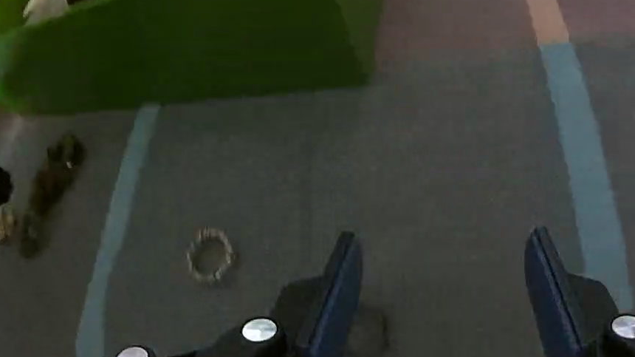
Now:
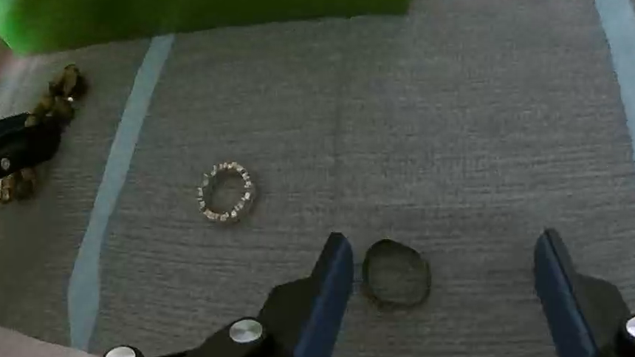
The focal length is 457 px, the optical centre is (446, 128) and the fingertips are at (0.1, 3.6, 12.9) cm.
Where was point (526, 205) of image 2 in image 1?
[477, 263]
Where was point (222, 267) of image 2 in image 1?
[209, 324]
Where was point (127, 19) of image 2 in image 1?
[115, 90]
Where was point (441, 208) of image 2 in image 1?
[400, 267]
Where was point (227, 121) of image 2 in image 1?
[208, 190]
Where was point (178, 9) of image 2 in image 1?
[160, 82]
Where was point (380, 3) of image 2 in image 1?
[341, 77]
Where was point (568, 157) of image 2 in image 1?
[514, 218]
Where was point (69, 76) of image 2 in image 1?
[66, 143]
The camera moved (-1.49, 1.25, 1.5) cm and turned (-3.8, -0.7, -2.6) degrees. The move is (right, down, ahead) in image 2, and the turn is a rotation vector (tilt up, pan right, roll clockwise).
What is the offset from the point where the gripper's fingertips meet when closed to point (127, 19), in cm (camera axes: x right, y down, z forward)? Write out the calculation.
In image 1: (115, 90)
Lens distortion: too large to triangulate
Depth by eye: about 17.8 cm
Right of the camera: about -15.6 cm
Down from the camera: about -5.3 cm
From the fingertips = (right, down, depth) - fingertips = (-15.6, -5.3, 17.8) - (0.1, 3.6, 12.9) = (-15.7, -8.9, 4.9) cm
Is that point where the fingertips would close? no
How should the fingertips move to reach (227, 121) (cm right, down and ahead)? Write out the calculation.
In image 1: (208, 190)
Lens distortion: too large to triangulate
Depth by eye: about 16.1 cm
Right of the camera: about -8.4 cm
Down from the camera: about -0.3 cm
From the fingertips = (right, down, depth) - fingertips = (-8.4, -0.3, 16.1) - (0.1, 3.6, 12.9) = (-8.5, -3.9, 3.2) cm
Is that point where the fingertips would close? no
